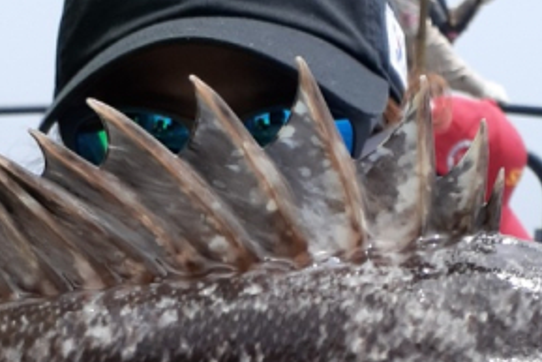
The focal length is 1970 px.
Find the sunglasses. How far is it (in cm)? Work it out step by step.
Location: (182, 130)
Endpoints: (68, 135), (351, 120)
Apparent size = √((351 - 68)² + (135 - 120)²) = 283 px
Real size ≈ 15.0 cm
Depth = focal length · real size / apparent size = 1970 · 15.0 / 283 = 104.4 cm
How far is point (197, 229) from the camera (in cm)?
71.3
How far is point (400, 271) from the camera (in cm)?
69.7
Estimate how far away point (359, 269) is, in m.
0.700
